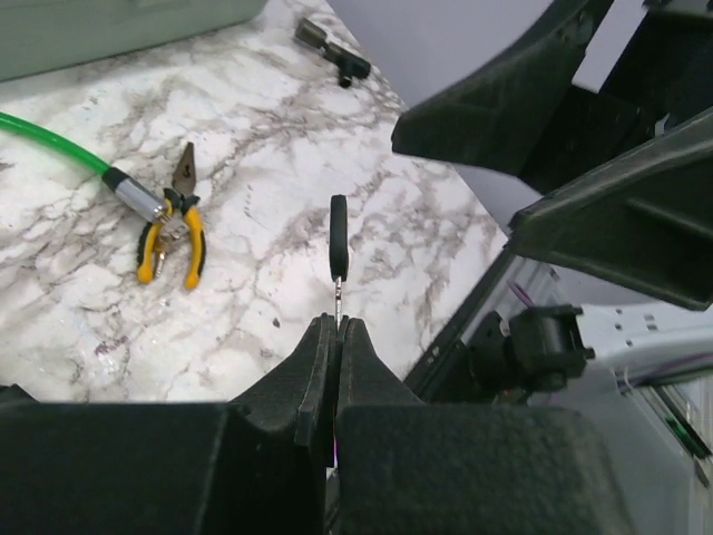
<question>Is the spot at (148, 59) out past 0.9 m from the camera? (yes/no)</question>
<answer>No.</answer>
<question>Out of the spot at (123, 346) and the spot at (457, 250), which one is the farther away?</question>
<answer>The spot at (457, 250).</answer>
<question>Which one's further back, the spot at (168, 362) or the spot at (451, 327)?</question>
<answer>The spot at (451, 327).</answer>
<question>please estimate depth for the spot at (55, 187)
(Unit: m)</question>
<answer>0.364 m.</answer>
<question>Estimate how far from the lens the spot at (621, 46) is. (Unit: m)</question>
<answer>0.551 m.</answer>
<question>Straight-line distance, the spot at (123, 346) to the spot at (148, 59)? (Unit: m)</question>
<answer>0.318 m.</answer>
